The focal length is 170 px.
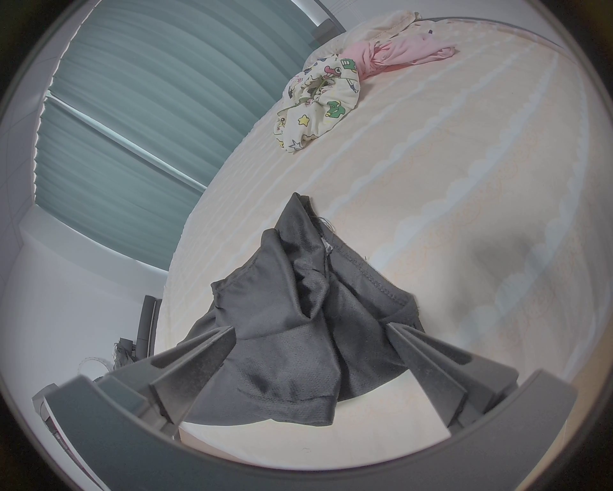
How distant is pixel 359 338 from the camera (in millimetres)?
102

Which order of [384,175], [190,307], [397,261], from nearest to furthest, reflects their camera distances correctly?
1. [397,261]
2. [384,175]
3. [190,307]

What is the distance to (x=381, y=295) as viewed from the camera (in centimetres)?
10.8

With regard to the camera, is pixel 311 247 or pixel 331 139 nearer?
pixel 311 247

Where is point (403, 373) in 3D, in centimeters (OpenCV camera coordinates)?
(6.1, 8.0, 7.9)

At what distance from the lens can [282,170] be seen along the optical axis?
0.30 m

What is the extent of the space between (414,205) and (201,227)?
2.394 feet

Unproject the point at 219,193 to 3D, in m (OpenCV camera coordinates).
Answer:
(-0.380, -0.230, 0.656)

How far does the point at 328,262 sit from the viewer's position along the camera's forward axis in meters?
0.14

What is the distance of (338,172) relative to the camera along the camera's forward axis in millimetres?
193

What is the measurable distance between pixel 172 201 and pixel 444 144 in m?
2.07

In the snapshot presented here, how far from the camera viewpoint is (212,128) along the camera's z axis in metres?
1.12

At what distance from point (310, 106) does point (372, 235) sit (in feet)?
0.89

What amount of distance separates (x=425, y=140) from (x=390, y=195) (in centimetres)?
7.6

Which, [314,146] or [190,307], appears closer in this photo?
[314,146]

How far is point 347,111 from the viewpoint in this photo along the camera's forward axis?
23.5cm

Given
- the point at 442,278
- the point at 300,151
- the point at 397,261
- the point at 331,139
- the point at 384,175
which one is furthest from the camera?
the point at 300,151

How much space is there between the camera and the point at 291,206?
0.18 metres

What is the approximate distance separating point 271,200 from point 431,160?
0.24 metres

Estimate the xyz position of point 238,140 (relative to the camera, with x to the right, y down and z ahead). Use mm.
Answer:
(-606, -953, 1277)

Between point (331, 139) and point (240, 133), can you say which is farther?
point (240, 133)

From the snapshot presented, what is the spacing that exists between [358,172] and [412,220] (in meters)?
0.09

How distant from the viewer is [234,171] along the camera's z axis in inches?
24.79
